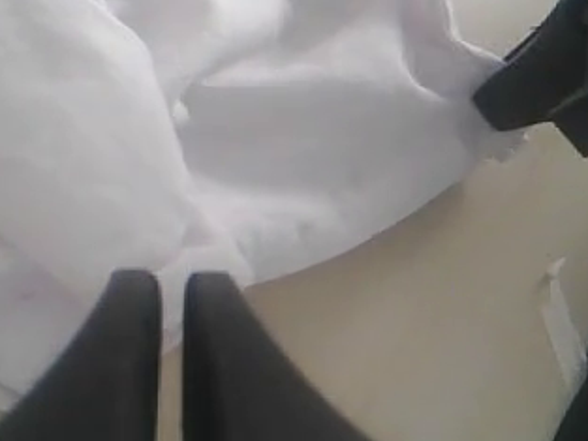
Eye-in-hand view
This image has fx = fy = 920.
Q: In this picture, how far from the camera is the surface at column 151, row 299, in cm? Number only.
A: 10.8
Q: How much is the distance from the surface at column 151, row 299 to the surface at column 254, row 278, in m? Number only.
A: 0.229
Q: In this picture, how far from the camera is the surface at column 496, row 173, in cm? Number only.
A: 46.9
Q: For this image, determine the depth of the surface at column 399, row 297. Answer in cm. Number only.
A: 40.6
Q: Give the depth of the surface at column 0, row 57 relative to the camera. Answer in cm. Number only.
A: 23.2
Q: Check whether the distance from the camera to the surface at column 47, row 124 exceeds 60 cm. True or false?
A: false
